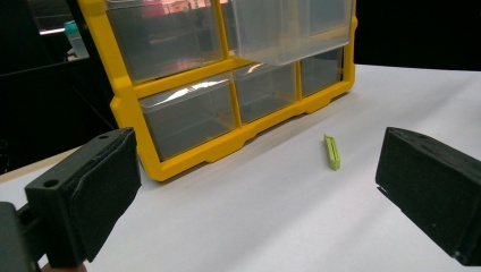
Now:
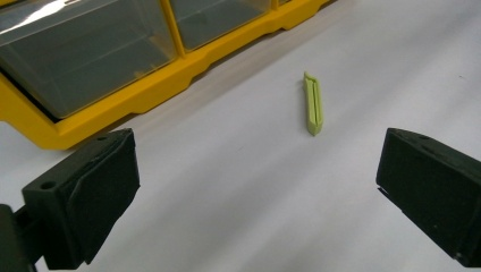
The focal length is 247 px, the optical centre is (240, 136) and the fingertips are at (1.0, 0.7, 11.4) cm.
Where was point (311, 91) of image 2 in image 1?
[329, 143]
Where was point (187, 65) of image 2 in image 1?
[243, 131]
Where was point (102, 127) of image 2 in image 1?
[185, 169]
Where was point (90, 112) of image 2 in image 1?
[180, 158]
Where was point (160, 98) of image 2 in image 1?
[224, 152]
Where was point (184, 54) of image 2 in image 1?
[241, 125]
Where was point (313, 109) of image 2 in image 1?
[332, 152]
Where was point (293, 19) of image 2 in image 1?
[312, 107]
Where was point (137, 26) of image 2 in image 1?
[207, 113]
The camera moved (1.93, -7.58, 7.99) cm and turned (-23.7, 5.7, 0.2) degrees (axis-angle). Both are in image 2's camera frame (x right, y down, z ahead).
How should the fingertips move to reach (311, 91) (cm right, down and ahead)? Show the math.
Match in image 1: (329, 143)
Lens distortion: small
Without the rotation = (329, 143) rotated by (23.7, -5.7, -0.2) degrees = (307, 37)
Disparity in y = 37 - 91 = -54 px
Pixels from centre = 37 - 136 = -99 px
Depth = (focal length · move down - pixels from centre · move ahead) / disparity = (247 · (-7.58) - (-99) · 7.99) / (-54) = (-1872.26 - (-791.01)) / (-54) = -1081.25 / (-54) = 20.0 cm
Right of the camera = (x - centre x) · depth / focal length = (311 - 240) · 20.0 / 247 = 5.7 cm
Down from the camera = (y - centre y) · depth / focal length = (91 - 136) · 20.0 / 247 = -3.6 cm
Offset = (right, down, depth) - fingertips = (5.7, -3.6, 20.0) - (1.0, 0.7, 11.4) = (4.7, -4.3, 8.6) cm
Between the fingers? no
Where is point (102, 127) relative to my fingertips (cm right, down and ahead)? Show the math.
Match in image 1: (185, 169)
Lens distortion: small
Without the rotation = (185, 169) rotated by (23.7, -5.7, -0.2) degrees = (156, 64)
Disparity in y = 64 - 127 = -63 px
Pixels from centre = 64 - 136 = -72 px
Depth = (focal length · move down - pixels from centre · move ahead) / disparity = (247 · (-7.58) - (-72) · 7.99) / (-63) = (-1872.26 - (-575.28)) / (-63) = -1296.98 / (-63) = 20.6 cm
Right of the camera = (x - centre x) · depth / focal length = (102 - 240) · 20.6 / 247 = -11.5 cm
Down from the camera = (y - centre y) · depth / focal length = (127 - 136) · 20.6 / 247 = -0.8 cm
Offset = (right, down, depth) - fingertips = (-11.5, -0.8, 20.6) - (1.0, 0.7, 11.4) = (-12.5, -1.5, 9.2) cm
Between the fingers? no
